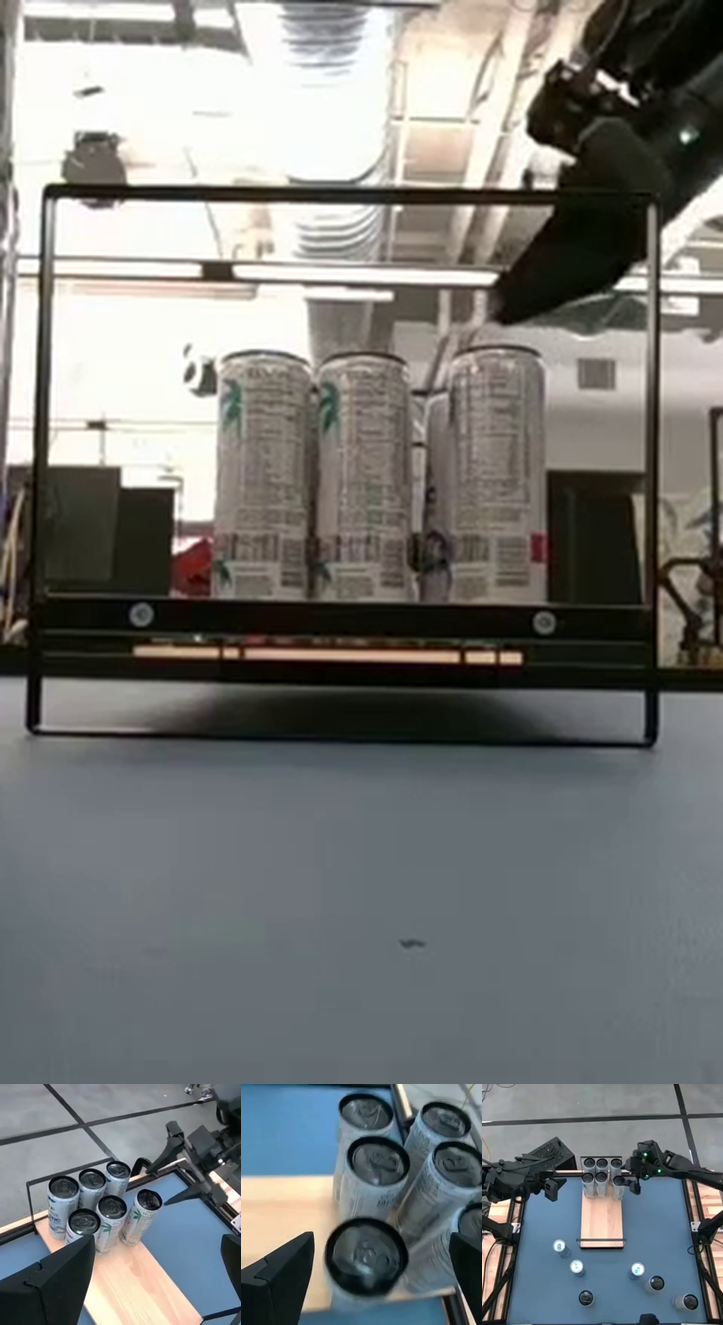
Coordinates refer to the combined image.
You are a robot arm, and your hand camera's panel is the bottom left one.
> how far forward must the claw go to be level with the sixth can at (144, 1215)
303 mm
